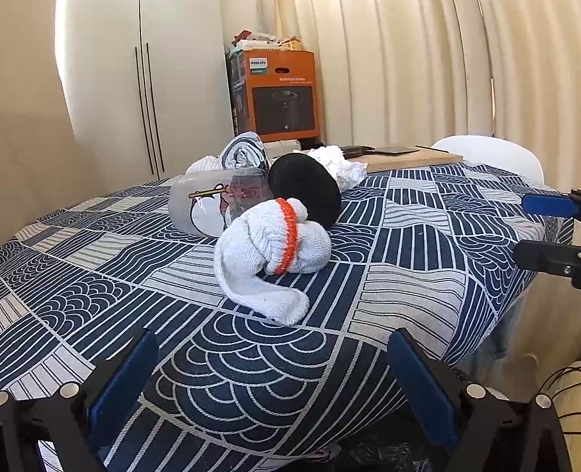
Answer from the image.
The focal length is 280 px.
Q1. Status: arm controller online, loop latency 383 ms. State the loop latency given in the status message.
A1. The loop latency is 383 ms.

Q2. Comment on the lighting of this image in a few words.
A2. Bright, fairly even indoor lighting.

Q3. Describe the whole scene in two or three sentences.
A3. A balled white item with an orange-red band, which looks like a sock or knit glove, lies on a table covered with a navy and white patterned cloth. Behind it are a clear plastic jar with a dark round lid, some white cloth or tissue, and a flat board, with an orange box, a white cabinet and pale curtains in the background. Dark gripper fingers with blue pads show at the lower edge.

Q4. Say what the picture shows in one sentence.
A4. The picture shows a robot gripper's view of a tabletop with a patterned cloth, a bundled white knit item and a clear jar lying on its side.

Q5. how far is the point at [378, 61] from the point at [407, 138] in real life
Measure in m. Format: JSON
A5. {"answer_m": 0.388}

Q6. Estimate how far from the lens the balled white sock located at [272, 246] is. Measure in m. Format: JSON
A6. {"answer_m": 0.164}

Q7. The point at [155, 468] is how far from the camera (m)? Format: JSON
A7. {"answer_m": 0.081}

